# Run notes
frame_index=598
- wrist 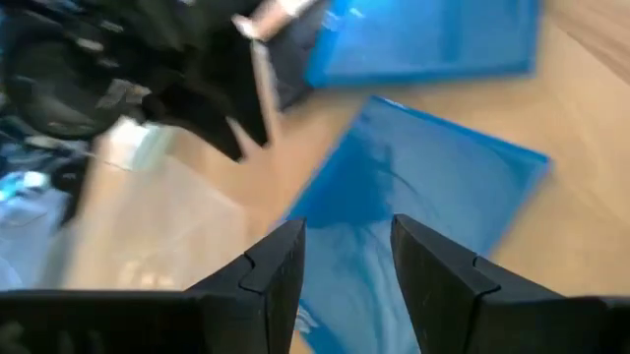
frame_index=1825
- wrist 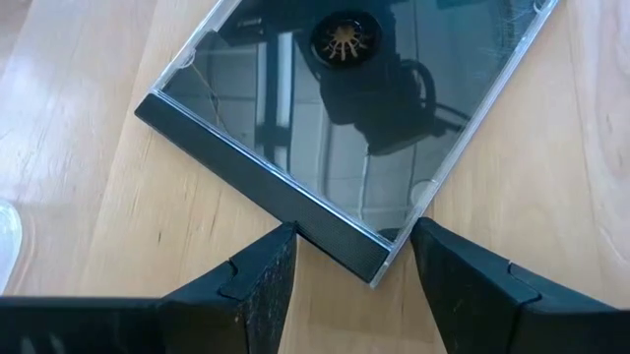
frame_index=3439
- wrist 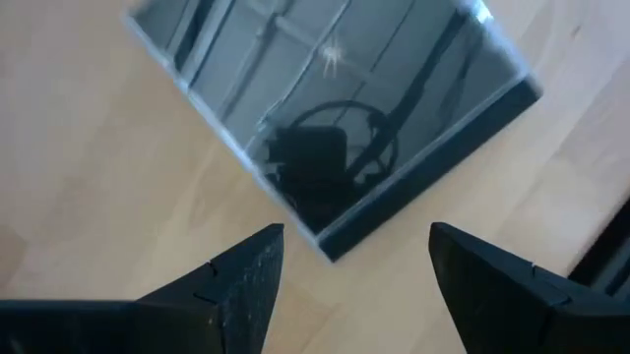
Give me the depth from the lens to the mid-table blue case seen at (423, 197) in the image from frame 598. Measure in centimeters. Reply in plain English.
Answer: It's roughly 21.2 cm from the lens.
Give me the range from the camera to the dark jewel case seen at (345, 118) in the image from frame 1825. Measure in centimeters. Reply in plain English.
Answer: I'd say 12.9 cm.
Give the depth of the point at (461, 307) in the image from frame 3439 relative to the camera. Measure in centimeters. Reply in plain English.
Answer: Approximately 8.3 cm.
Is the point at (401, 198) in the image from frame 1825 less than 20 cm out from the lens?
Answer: Yes
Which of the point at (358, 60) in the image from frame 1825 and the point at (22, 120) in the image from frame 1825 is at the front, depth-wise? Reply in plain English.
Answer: The point at (358, 60) in the image from frame 1825.
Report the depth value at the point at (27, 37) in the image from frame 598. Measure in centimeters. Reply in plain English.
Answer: It's 17.6 cm away.
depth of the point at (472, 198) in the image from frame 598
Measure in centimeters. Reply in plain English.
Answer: It's roughly 19.2 cm from the lens.
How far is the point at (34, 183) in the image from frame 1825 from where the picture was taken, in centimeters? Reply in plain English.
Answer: Close to 15.1 cm.
